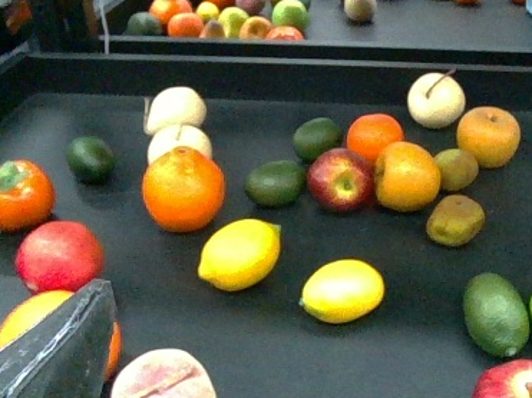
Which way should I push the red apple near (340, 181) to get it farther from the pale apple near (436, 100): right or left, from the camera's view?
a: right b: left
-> b
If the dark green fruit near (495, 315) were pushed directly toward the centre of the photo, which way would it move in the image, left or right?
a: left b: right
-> a
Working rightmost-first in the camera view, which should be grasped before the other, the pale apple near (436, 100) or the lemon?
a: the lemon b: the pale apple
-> b
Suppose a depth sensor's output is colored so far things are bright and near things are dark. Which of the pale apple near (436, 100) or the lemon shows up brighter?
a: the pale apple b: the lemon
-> a
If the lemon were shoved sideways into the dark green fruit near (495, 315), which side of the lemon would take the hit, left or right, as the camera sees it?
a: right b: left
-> a
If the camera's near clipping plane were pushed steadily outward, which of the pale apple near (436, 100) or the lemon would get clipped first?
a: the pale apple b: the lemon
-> b
